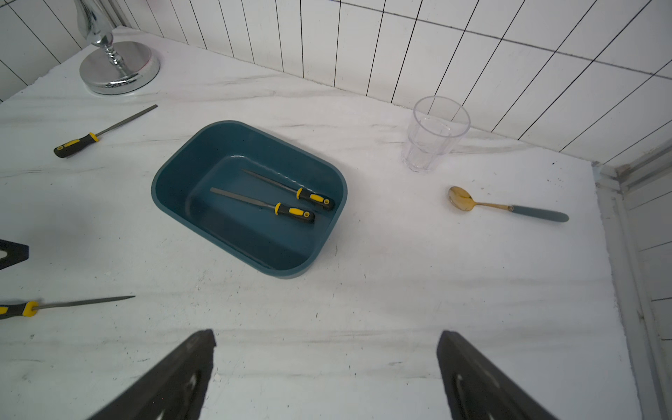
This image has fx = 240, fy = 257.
Which direction and how far sideways to align the fingertips with the gold spoon (centimeters)? Roughly is fine. Return JSON. Count right as positive. -> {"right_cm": 21}
How much more must the gripper move forward for its fingers to be level with the gold spoon (centimeters)? Roughly is fine. Return JSON. -> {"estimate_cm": 29}
